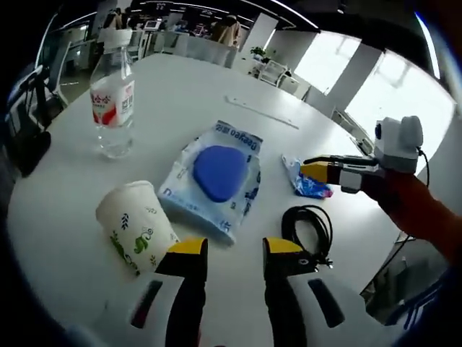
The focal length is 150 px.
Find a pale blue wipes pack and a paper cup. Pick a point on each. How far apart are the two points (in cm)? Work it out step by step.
Pale blue wipes pack: at (209, 191), depth ≈ 19.2 cm
Paper cup: at (132, 217), depth ≈ 8.9 cm
Offset across the image ≈ 4.2 cm
Depth offset = 19.2 − 8.9 = 10.3 cm
Straight-line distance = √(offset across the image² + depth offset²) = √(4.2² + 10.3²) = 11.1 cm
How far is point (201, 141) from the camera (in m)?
0.243
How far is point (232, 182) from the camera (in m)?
0.216
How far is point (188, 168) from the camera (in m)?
0.202
